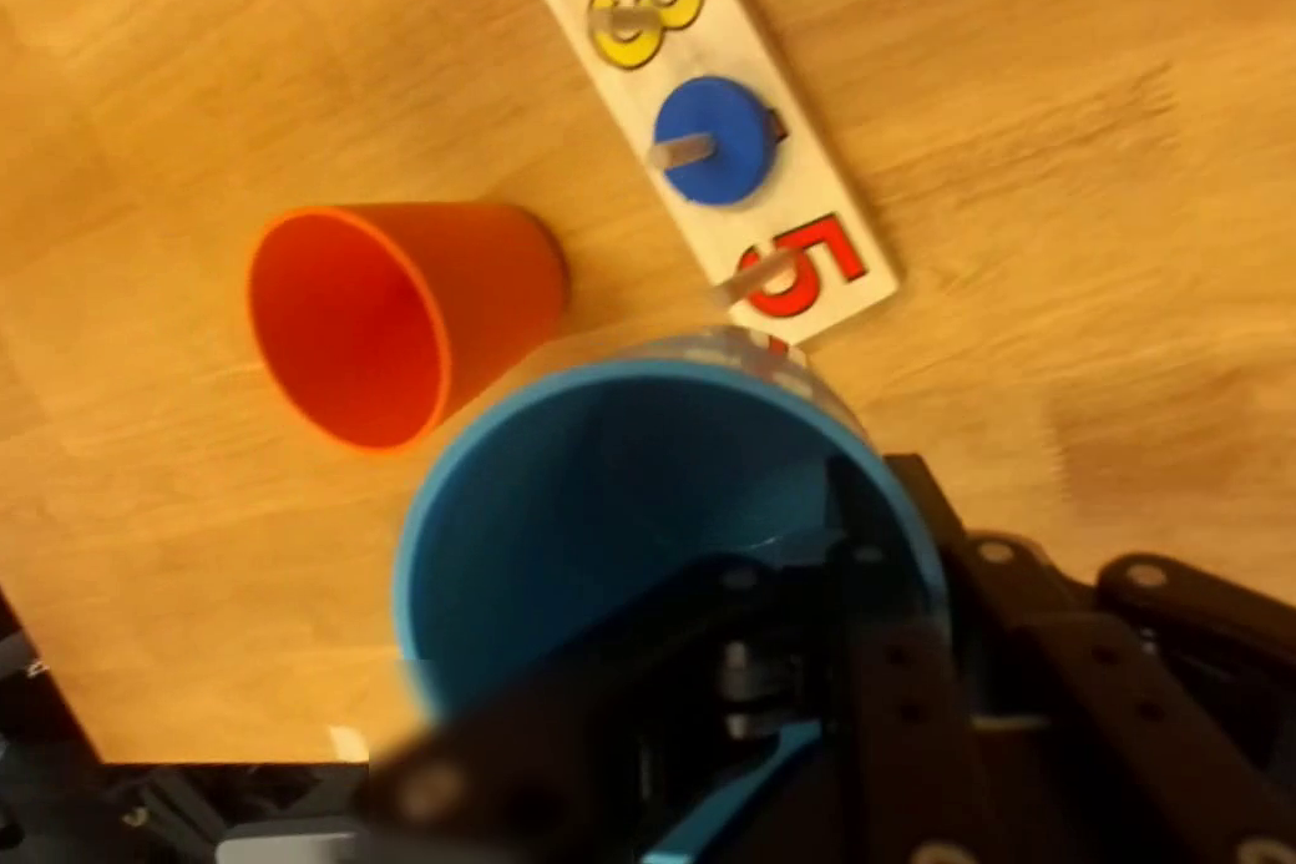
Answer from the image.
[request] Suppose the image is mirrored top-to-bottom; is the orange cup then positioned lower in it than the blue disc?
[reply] No
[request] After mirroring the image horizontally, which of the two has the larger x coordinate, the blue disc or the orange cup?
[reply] The orange cup
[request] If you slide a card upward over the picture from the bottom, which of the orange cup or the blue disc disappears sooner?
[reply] The orange cup
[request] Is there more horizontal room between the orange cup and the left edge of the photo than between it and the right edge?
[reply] No
